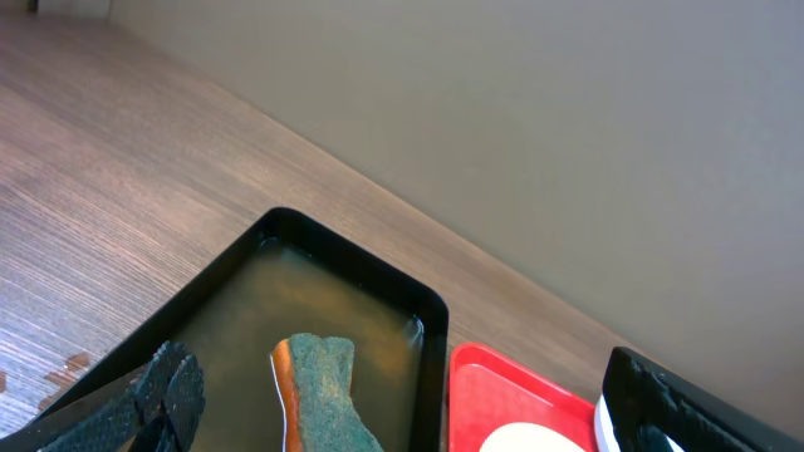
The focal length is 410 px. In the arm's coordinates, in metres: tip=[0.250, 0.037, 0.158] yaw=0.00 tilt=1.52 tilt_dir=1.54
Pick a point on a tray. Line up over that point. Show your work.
Tray: at (294, 281)
Where the gripper would land: below the picture
Gap right in the picture ≈ -0.009 m
Gap up in the picture ≈ 0.223 m
Picture right, in the arm's axes = (cos(yaw), sin(yaw)) = (cos(0.00), sin(0.00)) = (1.000, 0.000)
Picture up, in the arm's axes = (-sin(yaw), cos(yaw)) = (0.000, 1.000)
Move = gap right · picture right + gap up · picture up = -0.009 · (1.000, 0.000) + 0.223 · (0.000, 1.000) = (-0.009, 0.223) m
New position = tip + move = (0.250, 0.037) + (-0.009, 0.223) = (0.241, 0.260) m
Length of the move = √((-0.009)² + 0.223²) = 0.223 m
Lined up to begin with (within 0.02 m)? 0.223 ≥ 0.02, so no
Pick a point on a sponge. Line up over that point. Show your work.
Sponge: at (310, 359)
Where the gripper would land: below the picture
Gap right in the picture ≈ 0.016 m
Gap up in the picture ≈ 0.124 m
Picture right, in the arm's axes = (cos(yaw), sin(yaw)) = (cos(0.00), sin(0.00)) = (1.000, 0.000)
Picture up, in the arm's axes = (-sin(yaw), cos(yaw)) = (0.000, 1.000)
Move = gap right · picture right + gap up · picture up = 0.016 · (1.000, 0.000) + 0.124 · (0.000, 1.000) = (0.016, 0.124) m
New position = tip + move = (0.250, 0.037) + (0.016, 0.124) = (0.266, 0.161) m
Length of the move = √(0.016² + 0.124²) = 0.125 m
Lined up to begin with (within 0.02 m)? 0.125 ≥ 0.02, so no
